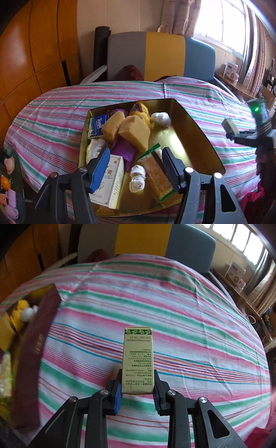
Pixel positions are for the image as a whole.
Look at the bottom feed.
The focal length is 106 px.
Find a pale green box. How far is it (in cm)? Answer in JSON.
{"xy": [137, 360], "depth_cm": 10.2}
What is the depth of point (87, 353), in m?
0.15
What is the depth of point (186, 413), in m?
0.05
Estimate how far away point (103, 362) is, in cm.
14.8
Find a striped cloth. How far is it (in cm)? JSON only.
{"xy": [190, 320], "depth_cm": 21.7}
